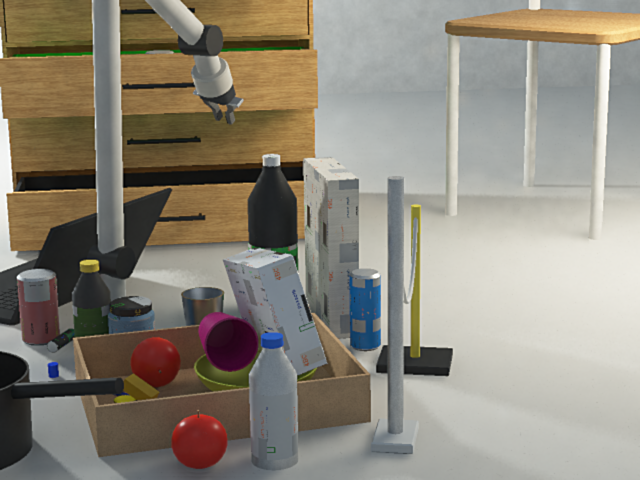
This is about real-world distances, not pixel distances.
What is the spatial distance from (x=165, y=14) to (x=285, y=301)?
2.258 feet

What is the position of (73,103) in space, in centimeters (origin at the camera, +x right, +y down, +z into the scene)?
(-53.0, -29.4, 277.7)

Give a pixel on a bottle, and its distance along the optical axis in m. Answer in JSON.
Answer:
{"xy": [273, 407], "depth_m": 1.729}

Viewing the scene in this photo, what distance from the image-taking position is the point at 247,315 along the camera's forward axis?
2.022 metres

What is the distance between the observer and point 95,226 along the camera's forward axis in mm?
2367

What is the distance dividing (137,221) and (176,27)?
397 mm

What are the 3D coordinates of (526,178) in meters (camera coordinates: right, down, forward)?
(0.541, -0.161, 3.383)

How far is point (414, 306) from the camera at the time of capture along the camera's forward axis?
210.1 centimetres

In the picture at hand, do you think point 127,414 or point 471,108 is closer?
point 127,414

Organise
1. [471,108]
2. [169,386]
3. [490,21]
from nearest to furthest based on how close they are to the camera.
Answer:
1. [169,386]
2. [490,21]
3. [471,108]

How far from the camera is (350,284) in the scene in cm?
218.3

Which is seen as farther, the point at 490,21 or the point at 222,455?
the point at 490,21

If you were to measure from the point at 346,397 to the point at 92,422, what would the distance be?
1.205ft

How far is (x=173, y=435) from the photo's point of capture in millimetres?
1748

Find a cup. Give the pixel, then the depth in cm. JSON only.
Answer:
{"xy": [228, 341], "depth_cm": 208.1}

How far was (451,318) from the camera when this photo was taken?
236.1 centimetres

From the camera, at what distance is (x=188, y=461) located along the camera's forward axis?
173.3 centimetres

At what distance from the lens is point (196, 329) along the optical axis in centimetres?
210.8

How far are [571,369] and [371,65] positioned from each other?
9.796 feet
